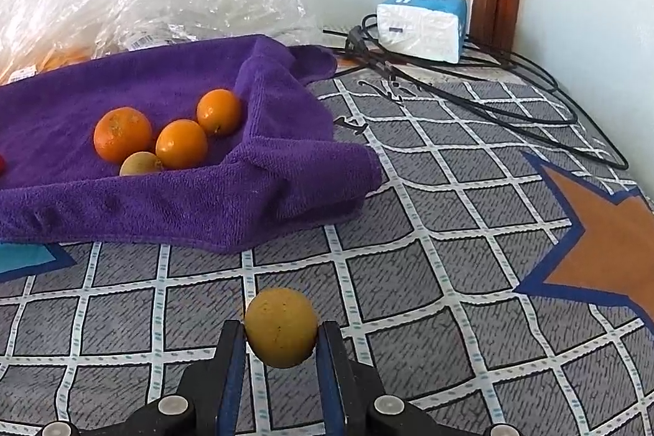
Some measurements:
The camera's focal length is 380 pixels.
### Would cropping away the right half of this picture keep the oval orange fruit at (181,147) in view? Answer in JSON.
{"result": "yes"}

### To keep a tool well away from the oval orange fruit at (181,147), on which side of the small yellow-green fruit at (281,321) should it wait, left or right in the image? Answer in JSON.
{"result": "right"}

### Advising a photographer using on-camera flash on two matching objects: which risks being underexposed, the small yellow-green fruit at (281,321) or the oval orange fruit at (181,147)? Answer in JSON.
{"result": "the oval orange fruit"}

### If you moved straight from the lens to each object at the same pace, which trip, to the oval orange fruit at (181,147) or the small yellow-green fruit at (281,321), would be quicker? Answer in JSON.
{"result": "the small yellow-green fruit"}

